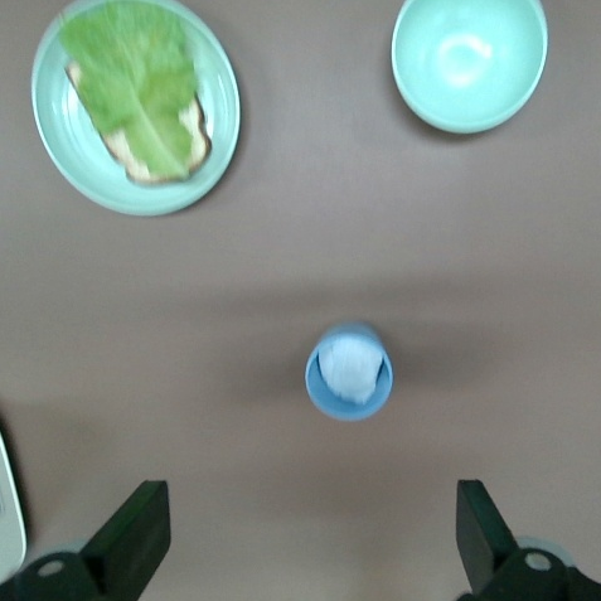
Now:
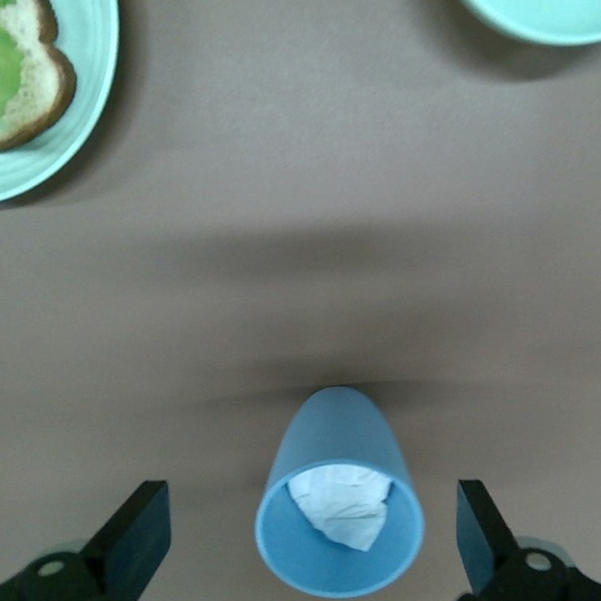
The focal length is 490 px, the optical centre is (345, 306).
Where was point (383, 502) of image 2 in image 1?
[375, 378]
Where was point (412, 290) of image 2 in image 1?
[394, 261]
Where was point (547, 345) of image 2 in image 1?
[477, 296]
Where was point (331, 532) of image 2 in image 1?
[346, 394]
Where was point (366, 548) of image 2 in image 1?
[365, 400]
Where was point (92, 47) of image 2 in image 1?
[221, 129]
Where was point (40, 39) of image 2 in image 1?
[199, 126]
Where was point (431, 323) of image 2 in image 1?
[406, 281]
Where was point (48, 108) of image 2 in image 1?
[199, 161]
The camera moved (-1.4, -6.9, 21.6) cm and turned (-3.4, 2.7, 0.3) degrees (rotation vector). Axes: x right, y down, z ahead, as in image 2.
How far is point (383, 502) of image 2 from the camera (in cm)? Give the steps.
Same point in image 1: (375, 378)
Lens distortion: small
With the camera's turn undone = (375, 378) rotated by (3.4, -2.7, -0.3) degrees = (352, 348)
Disparity in y = 348 - 502 = -154 px
Pixels from centre = 348 - 306 = 42 px
Depth = (focal length · move down - pixels from centre · move ahead) / disparity = (490 · (-6.9) - 42 · 21.6) / (-154) = (-3381 - 907.2) / (-154) = -4288.2 / (-154) = 27.8 cm
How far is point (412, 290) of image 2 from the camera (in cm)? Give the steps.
Same point in image 1: (394, 261)
Lens distortion: small
With the camera's turn undone = (394, 261) rotated by (3.4, -2.7, -0.3) degrees = (371, 231)
Disparity in y = 231 - 290 = -59 px
Pixels from centre = 231 - 306 = -75 px
Depth = (focal length · move down - pixels from centre · move ahead) / disparity = (490 · (-6.9) - (-75) · 21.6) / (-59) = (-3381 - (-1620)) / (-59) = -1761 / (-59) = 29.8 cm
